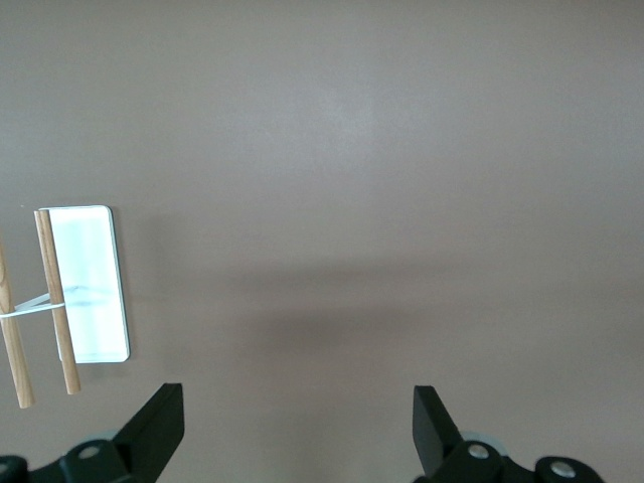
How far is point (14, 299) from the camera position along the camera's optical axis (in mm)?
596

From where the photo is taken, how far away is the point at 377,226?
1.842 ft

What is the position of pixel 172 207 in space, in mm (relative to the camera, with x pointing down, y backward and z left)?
(-55, -564, 221)

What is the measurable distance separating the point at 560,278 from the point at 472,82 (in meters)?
0.310

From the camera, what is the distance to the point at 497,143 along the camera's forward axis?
536mm

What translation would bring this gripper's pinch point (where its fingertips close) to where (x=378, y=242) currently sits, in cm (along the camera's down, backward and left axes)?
(-6.8, -40.1, -8.8)

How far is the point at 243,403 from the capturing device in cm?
62.0

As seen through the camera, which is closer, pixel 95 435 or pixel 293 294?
pixel 293 294

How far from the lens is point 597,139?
532 millimetres

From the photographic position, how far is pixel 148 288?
58.8cm

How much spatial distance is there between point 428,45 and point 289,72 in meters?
0.188

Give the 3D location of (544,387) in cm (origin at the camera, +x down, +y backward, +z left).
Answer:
(22.1, -60.2, -34.2)

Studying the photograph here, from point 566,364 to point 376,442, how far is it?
0.318 metres

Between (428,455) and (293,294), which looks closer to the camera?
(428,455)

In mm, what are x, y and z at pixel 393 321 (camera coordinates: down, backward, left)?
(114, -587, -104)

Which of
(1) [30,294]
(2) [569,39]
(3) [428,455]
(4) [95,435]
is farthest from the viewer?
(4) [95,435]

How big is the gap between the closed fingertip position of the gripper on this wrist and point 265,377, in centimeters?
47.7

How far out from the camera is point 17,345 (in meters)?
0.476

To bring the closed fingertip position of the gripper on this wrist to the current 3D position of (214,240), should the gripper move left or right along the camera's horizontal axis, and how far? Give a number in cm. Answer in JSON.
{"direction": "left", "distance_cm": 15.1}

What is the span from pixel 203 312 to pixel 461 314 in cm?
38.9

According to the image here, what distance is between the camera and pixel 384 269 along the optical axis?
0.573 metres

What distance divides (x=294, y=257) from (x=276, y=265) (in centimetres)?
3.0

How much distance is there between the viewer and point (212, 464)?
64.2 cm

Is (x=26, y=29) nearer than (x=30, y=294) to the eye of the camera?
Yes

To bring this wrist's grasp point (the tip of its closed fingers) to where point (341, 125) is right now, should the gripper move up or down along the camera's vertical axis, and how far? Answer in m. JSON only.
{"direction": "up", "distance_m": 0.228}

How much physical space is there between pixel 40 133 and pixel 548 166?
0.718 metres

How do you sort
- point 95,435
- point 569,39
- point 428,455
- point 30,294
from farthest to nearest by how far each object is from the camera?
point 95,435 → point 30,294 → point 569,39 → point 428,455
